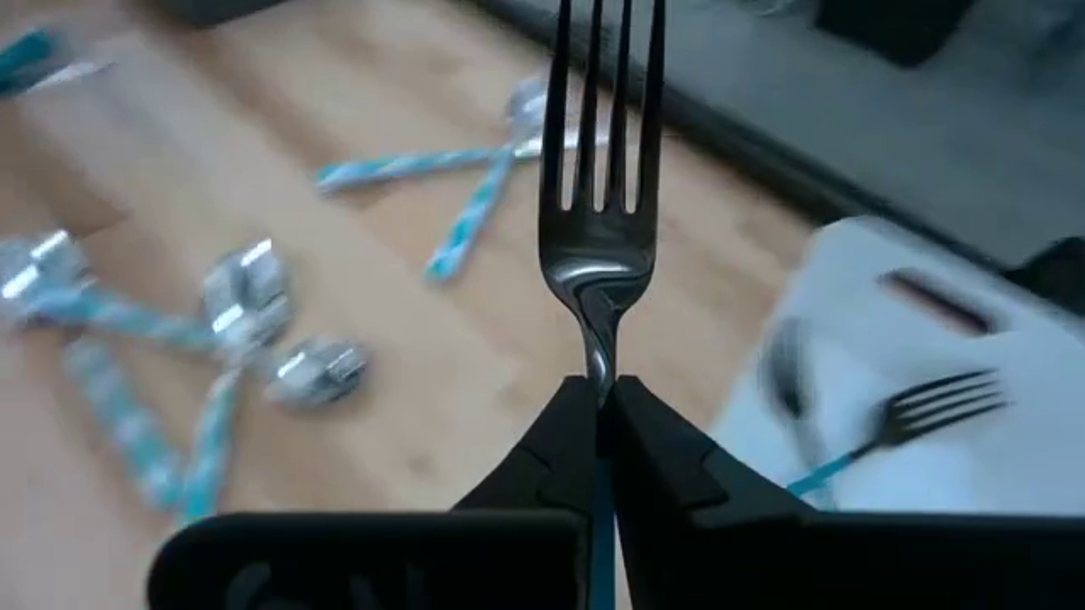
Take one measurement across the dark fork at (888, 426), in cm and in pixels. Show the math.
True span: about 2.1 cm
Edges: (880, 407), (897, 445)
Apparent span = sqrt((897 - 880)^2 + (445 - 407)^2) = 42 px
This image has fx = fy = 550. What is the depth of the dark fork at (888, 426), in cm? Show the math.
Distance = focal length * true span / apparent span = 550 * 2.1 / 42 = 27.5 cm
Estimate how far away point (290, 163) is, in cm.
36.2
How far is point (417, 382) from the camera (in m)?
0.283
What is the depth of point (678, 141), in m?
0.420
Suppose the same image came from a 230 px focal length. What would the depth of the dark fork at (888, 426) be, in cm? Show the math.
Distance = focal length * true span / apparent span = 230 * 2.1 / 42 = 11.5 cm
